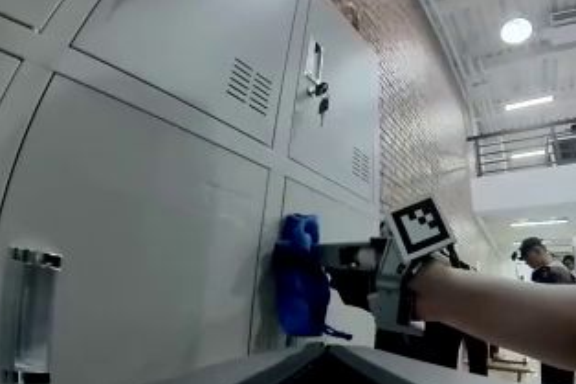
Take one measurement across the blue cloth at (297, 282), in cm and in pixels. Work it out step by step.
Actual span ≈ 6.9 cm
Opposite edges: (276, 288), (327, 274)
Span in pixels = √((327 - 276)² + (288 - 274)²) = 53 px
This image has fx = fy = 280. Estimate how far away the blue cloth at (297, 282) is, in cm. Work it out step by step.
Depth = focal length · actual span / span in pixels = 280 · 6.9 / 53 = 36.5 cm
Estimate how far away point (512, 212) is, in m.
4.758
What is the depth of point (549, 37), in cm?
361.6
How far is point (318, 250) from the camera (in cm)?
34.6
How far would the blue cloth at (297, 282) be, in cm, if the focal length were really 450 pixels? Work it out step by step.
Depth = focal length · actual span / span in pixels = 450 · 6.9 / 53 = 58.6 cm
